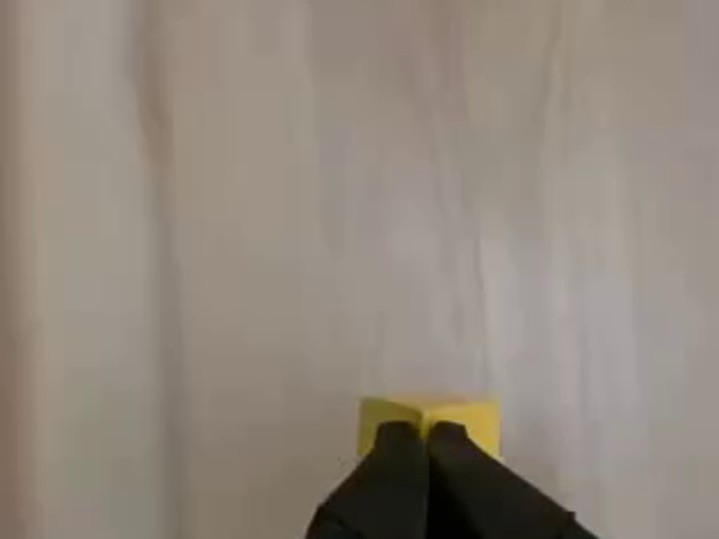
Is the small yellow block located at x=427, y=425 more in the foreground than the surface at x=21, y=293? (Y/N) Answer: Y.
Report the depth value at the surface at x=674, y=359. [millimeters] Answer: 213 mm.
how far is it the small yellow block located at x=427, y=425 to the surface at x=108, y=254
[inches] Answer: 6 in.
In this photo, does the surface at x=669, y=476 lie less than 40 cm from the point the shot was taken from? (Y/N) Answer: Y.
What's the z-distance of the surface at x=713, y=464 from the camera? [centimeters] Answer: 21 cm.
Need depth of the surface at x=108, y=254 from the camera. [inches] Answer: 9 in.
